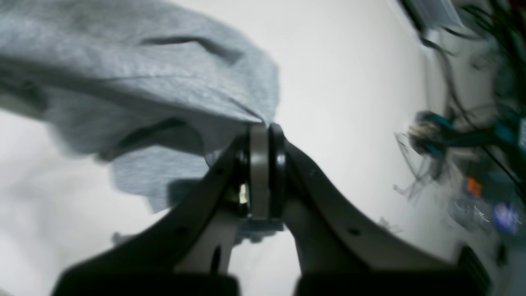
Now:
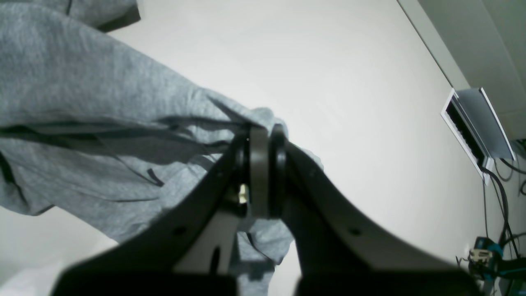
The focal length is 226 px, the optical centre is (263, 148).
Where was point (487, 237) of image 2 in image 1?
[428, 110]
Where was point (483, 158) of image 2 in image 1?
[425, 30]
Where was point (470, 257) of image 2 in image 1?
[410, 132]
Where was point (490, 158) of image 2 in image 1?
[434, 31]
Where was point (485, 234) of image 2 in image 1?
[427, 108]
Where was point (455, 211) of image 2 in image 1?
[394, 88]
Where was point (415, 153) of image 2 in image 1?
[346, 24]
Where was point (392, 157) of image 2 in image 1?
[317, 28]
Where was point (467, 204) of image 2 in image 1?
[407, 80]
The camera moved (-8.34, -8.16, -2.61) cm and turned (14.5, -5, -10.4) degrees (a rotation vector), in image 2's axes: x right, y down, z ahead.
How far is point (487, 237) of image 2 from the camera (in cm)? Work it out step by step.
Match in image 1: (428, 110)
Lens distortion: small
Without the rotation = (428, 110) rotated by (-14.5, 5, 10.4) degrees = (461, 201)
Parallax in y = 201 - 237 = -36 px
Pixels from centre = 201 - 148 = 53 px
Depth = (focal length × move down - pixels from centre × move ahead) / parallax = (226 × (-8.16) - 53 × (-2.61)) / (-36) = (-1844.16 - (-138.33)) / (-36) = -1705.83 / (-36) = 47.4 cm
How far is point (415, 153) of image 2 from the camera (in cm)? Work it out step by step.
Match in image 1: (346, 24)
Lens distortion: small
Without the rotation = (346, 24) rotated by (-14.5, 5, 10.4) degrees = (376, 104)
Parallax in y = 104 - 153 = -49 px
Pixels from centre = 104 - 148 = -44 px
Depth = (focal length × move down - pixels from centre × move ahead) / parallax = (226 × (-8.16) - (-44) × (-2.61)) / (-49) = (-1844.16 - 114.84) / (-49) = -1959 / (-49) = 40.0 cm
